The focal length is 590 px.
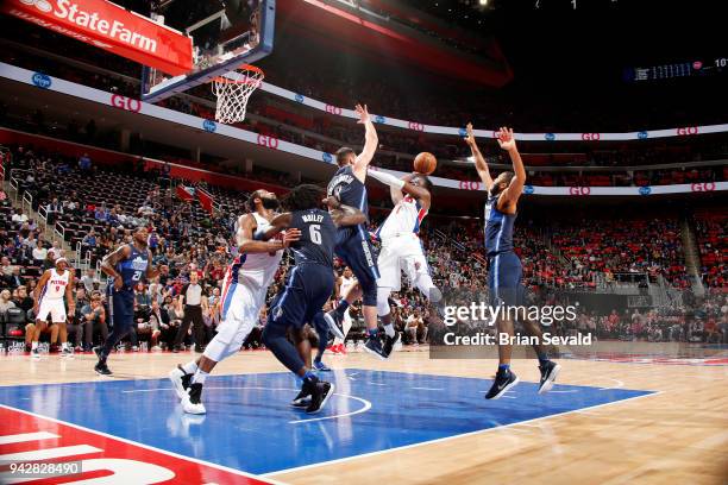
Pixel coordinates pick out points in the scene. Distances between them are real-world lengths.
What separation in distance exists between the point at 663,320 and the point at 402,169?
17264 mm

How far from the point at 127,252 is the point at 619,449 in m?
6.51

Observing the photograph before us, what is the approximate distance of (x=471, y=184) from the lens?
112ft

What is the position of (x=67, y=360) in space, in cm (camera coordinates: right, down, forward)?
(-503, 200, 999)

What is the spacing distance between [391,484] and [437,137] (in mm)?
35527

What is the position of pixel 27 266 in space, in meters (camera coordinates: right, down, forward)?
(-7.65, 0.56, 13.44)

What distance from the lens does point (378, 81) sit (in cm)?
3697

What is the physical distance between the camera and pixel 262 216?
18.7 ft

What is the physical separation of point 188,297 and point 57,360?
296 cm

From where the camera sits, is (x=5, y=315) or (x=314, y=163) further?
(x=314, y=163)

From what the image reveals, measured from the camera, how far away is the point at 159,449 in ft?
11.2

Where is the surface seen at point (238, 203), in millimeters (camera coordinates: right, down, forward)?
(-5431, -1673, 25531)

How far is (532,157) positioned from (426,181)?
33493 mm

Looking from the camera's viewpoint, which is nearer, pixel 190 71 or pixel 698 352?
pixel 190 71

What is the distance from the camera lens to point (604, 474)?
2980 mm

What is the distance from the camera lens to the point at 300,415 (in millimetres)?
4770

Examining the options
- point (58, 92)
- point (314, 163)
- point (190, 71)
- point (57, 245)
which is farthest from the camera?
point (314, 163)

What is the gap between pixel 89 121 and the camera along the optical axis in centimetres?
2416

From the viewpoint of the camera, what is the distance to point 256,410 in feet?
16.5

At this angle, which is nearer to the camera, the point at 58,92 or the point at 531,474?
the point at 531,474

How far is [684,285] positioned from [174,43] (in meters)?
27.5

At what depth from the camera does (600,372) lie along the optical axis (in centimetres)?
945

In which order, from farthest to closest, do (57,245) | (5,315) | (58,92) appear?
1. (58,92)
2. (57,245)
3. (5,315)
